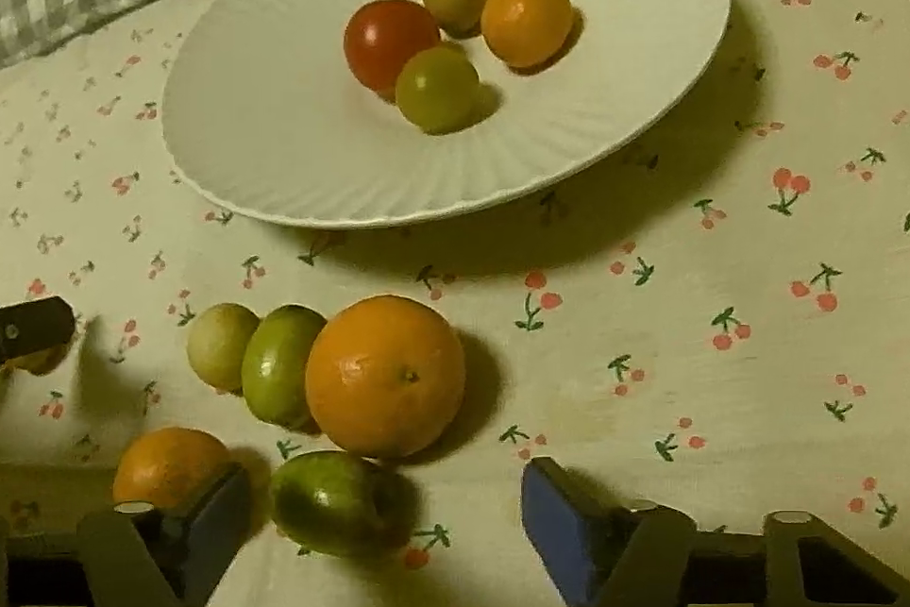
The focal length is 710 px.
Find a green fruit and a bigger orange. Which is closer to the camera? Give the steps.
Green fruit: at (275, 358), depth ~ 19.4 cm
Bigger orange: at (385, 375), depth ~ 16.9 cm
Compare the depths: 16.9 < 19.4
Answer: bigger orange
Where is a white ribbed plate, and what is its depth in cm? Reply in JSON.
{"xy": [270, 127], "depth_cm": 25.0}
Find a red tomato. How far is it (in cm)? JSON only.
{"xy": [385, 33], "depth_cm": 24.3}
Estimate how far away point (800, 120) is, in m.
0.199
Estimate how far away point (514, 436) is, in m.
0.180
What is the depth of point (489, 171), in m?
0.193
